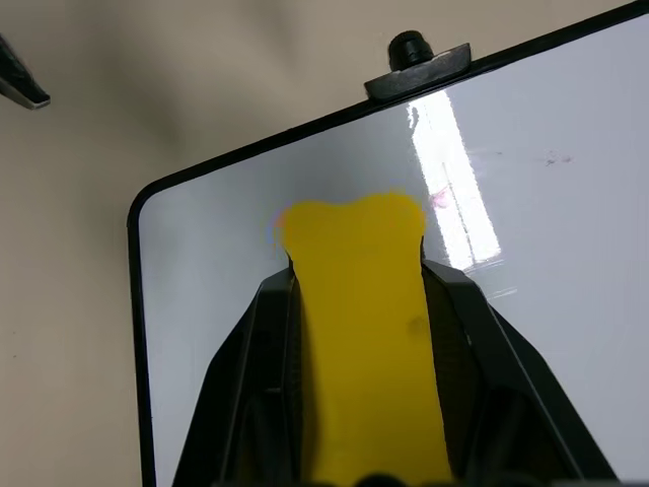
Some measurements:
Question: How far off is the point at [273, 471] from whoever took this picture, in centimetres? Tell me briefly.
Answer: From the viewpoint of this photo, the point at [273, 471] is 6.5 cm away.

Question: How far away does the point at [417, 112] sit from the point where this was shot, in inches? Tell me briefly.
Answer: From the lens, the point at [417, 112] is about 4.4 in away.

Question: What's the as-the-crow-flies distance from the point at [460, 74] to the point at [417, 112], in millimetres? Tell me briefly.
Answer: A string stretched from the point at [460, 74] to the point at [417, 112] would measure 15 mm.

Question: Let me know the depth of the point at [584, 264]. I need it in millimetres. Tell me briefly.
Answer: Relative to the camera, the point at [584, 264] sits at a depth of 98 mm.

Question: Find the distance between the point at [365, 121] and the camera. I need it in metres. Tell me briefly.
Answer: From the lens, the point at [365, 121] is about 0.115 m away.

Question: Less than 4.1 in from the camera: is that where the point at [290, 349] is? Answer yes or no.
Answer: yes

